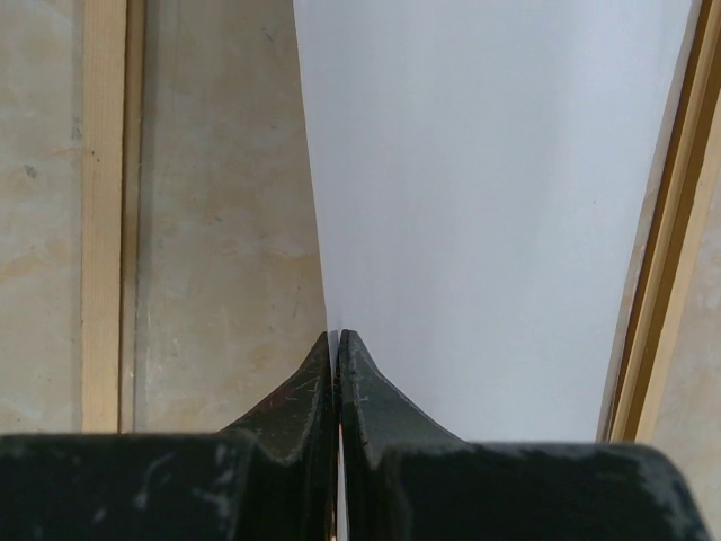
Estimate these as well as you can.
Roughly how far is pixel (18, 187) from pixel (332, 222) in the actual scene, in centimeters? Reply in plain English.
Pixel (18, 187) and pixel (332, 222) are 13.4 centimeters apart.
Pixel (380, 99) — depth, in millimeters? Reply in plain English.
Pixel (380, 99) appears at a camera distance of 232 millimeters.
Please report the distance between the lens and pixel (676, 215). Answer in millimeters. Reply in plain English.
Pixel (676, 215) lies at roughly 297 millimeters from the camera.
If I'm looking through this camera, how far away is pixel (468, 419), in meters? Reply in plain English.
The camera is separated from pixel (468, 419) by 0.287 meters.
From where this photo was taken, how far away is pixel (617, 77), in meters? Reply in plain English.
From the lens, pixel (617, 77) is about 0.273 meters away.
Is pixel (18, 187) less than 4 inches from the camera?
No
